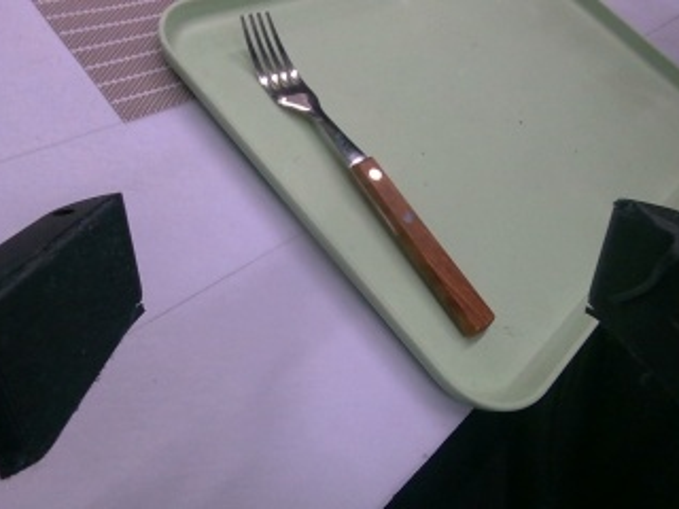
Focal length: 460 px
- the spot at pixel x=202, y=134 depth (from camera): 22.4cm
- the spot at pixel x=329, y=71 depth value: 27.0cm
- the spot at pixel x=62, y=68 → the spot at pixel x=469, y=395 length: 23.9cm
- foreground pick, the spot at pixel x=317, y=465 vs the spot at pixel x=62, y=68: the spot at pixel x=317, y=465
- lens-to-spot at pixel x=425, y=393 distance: 19.5cm
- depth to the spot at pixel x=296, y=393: 17.8cm
